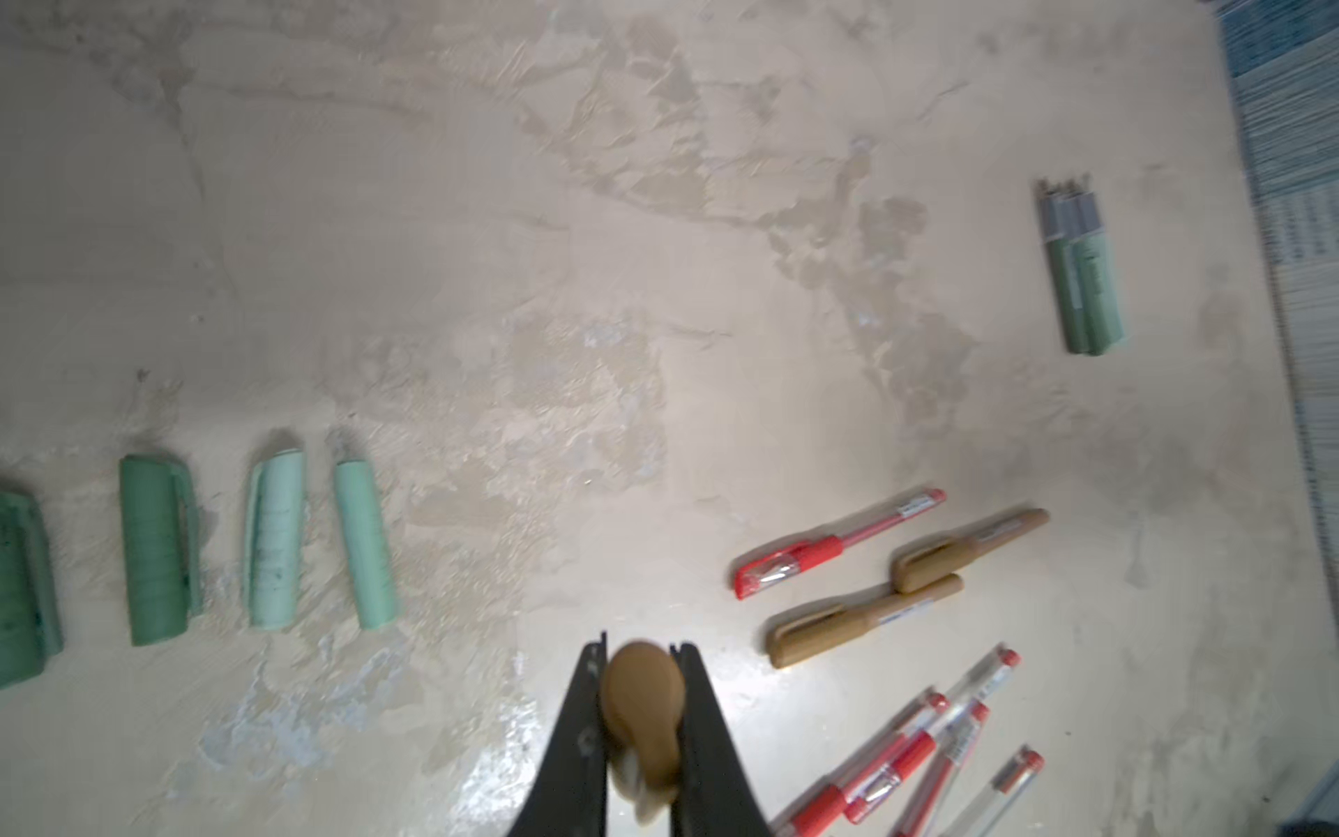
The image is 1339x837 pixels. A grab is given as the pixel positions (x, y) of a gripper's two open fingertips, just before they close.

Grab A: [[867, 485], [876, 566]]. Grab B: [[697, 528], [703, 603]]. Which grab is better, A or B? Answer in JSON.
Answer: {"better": "A", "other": "misses"}

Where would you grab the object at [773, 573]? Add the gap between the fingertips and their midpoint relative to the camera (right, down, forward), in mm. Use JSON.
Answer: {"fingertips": [[836, 499], [851, 573]], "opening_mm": 40, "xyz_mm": [112, 69, 261]}

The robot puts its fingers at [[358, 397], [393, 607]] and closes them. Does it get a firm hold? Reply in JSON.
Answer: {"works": false, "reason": "misses"}

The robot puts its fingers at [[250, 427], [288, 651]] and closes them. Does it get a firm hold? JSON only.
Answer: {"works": true}

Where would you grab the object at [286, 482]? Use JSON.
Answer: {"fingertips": [[262, 658], [317, 416]]}

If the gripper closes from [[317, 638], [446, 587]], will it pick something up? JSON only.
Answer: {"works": true}

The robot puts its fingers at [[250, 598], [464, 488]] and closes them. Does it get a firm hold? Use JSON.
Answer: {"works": false, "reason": "blocked"}

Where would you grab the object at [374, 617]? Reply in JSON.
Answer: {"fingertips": [[317, 551], [418, 526]]}

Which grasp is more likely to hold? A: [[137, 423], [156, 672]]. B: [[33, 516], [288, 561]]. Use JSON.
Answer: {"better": "A", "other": "blocked"}

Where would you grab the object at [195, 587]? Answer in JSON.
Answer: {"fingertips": [[93, 555], [237, 531]]}

